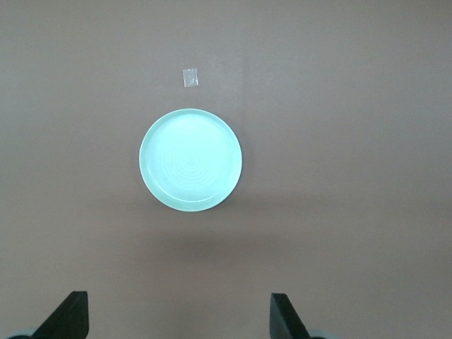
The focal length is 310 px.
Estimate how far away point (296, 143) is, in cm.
54.7
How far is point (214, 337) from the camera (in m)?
0.63
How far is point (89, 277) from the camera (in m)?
0.62
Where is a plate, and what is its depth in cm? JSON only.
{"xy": [190, 151], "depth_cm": 56.3}
